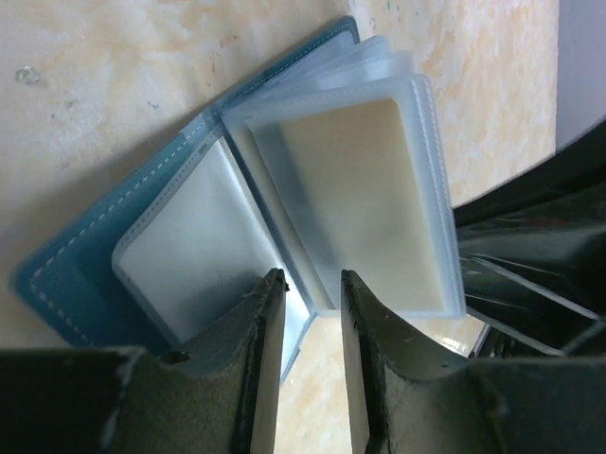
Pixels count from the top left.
Of the spot at (509,110) and the spot at (84,344), the one in front from the camera's view is the spot at (84,344).
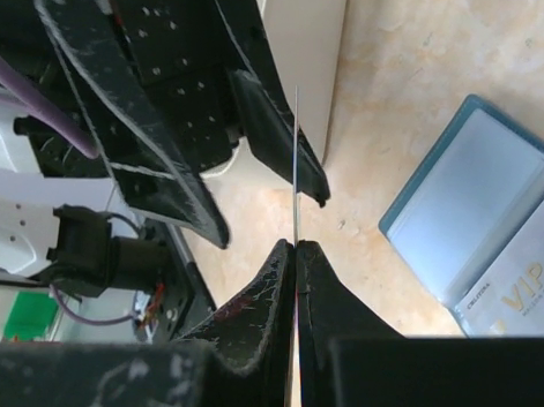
Of the spot at (284,195) and the spot at (515,251), the one in front from the camera's view is the spot at (515,251).
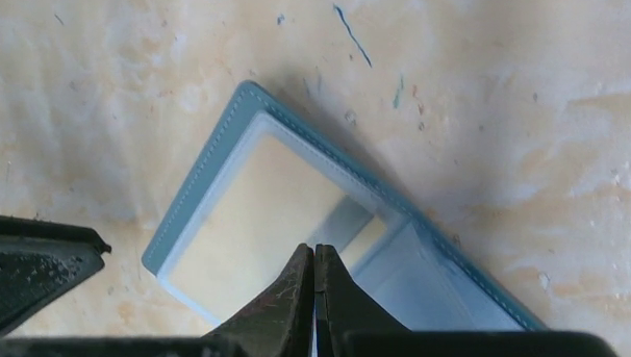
Of the spot at (261,276) and the spot at (428,27), the one in front from the camera's view is the spot at (428,27).
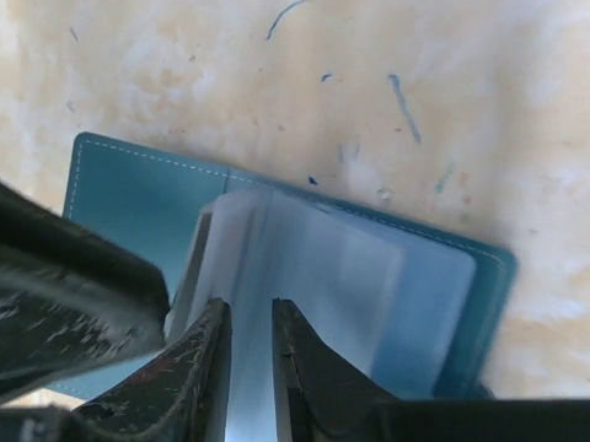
Of the spot at (305,133) and the spot at (563,254), the one in front from the camera's view is the spot at (563,254).
